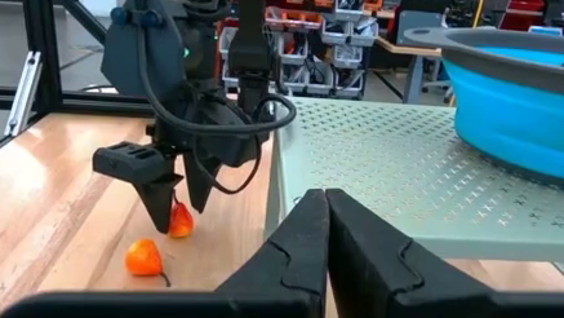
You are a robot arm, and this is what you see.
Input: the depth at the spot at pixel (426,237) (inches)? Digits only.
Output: 8.3
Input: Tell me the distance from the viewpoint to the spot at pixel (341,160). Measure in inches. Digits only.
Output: 11.2
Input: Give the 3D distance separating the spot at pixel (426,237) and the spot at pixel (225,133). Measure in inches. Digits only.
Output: 8.0
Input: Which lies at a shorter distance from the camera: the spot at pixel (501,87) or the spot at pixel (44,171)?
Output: spot at pixel (501,87)
